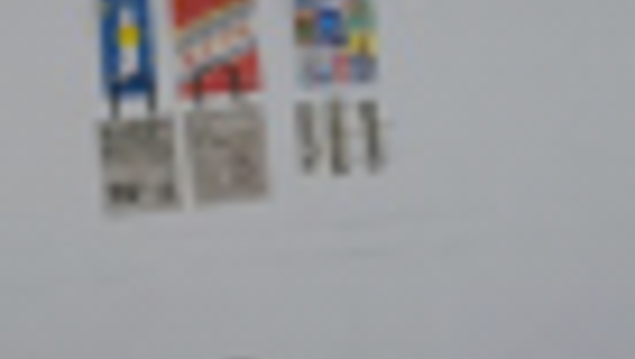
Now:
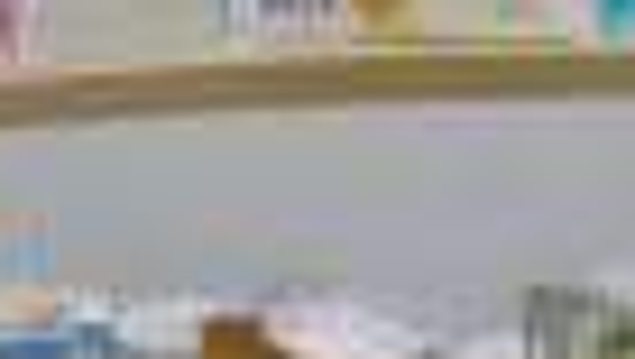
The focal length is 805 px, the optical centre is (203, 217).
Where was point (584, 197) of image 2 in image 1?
out of view
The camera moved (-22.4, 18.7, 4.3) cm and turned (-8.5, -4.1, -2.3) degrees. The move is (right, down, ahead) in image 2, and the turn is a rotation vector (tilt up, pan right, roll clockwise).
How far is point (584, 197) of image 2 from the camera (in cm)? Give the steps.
Match in image 1: out of view, so can't triangulate
Estimated depth ≈ 197.8 cm
